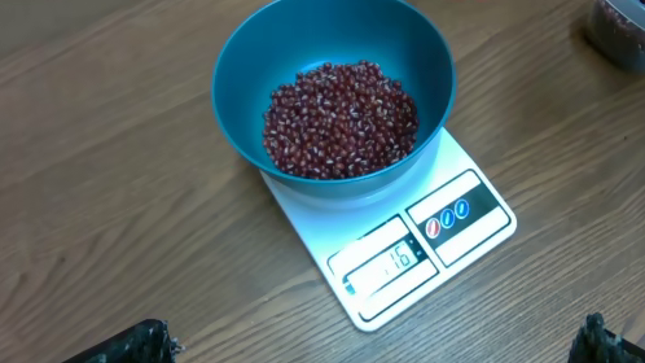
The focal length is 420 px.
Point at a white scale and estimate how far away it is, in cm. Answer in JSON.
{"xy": [394, 239], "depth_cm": 32.7}
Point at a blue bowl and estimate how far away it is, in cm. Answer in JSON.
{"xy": [337, 25], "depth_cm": 34.5}
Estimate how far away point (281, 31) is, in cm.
33.2
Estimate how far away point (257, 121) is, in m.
0.337
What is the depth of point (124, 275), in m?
0.338
